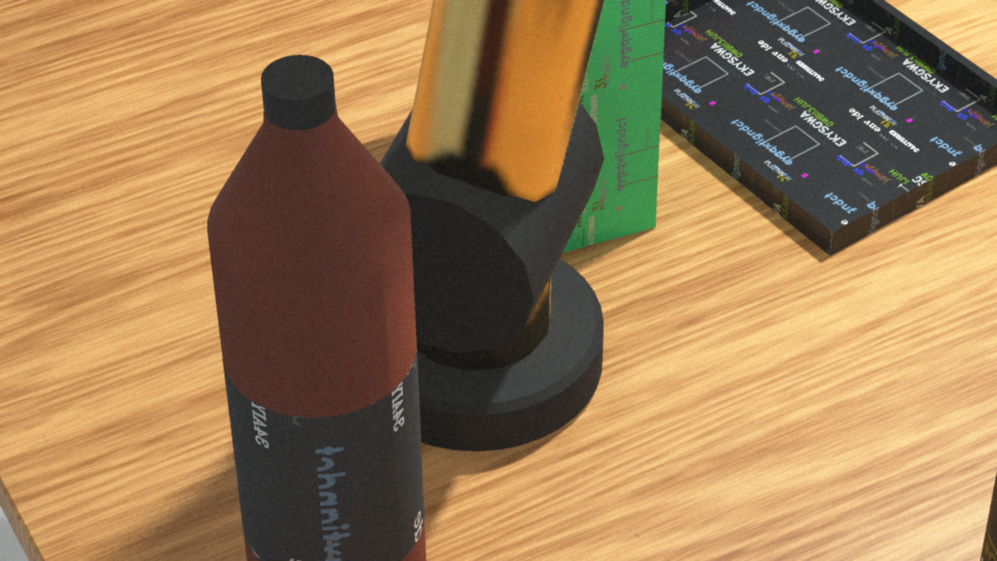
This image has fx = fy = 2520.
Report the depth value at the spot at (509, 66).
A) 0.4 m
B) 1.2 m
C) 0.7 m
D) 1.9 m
B)
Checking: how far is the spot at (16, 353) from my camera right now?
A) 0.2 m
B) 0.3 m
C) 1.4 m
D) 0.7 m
C)
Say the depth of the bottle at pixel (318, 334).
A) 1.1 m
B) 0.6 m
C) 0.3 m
A)
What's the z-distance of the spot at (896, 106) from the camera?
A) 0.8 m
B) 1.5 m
B)
